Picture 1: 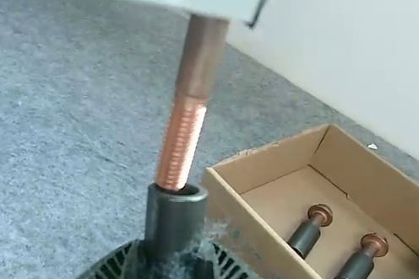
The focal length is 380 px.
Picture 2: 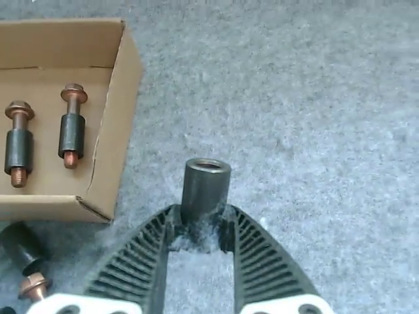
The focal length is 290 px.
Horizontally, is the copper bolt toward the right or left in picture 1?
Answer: right
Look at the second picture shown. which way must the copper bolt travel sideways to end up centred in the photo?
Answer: right
